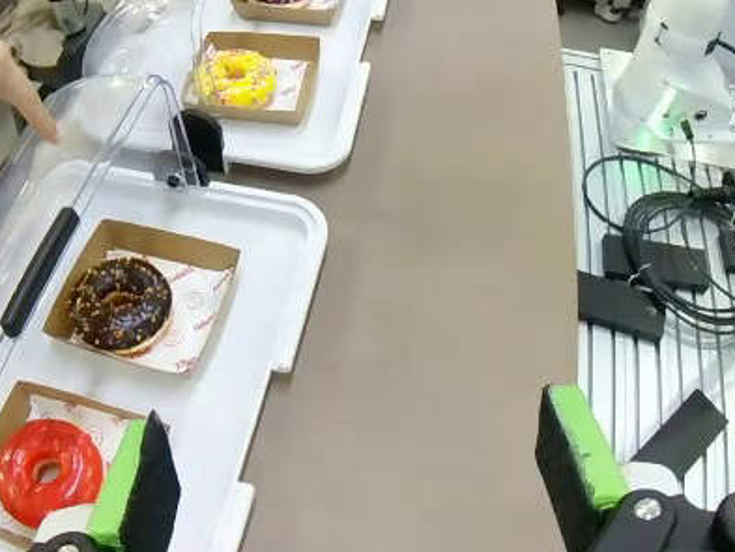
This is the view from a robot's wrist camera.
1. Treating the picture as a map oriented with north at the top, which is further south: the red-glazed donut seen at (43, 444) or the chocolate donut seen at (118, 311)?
the red-glazed donut
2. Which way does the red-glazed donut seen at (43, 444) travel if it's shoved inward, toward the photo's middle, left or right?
right
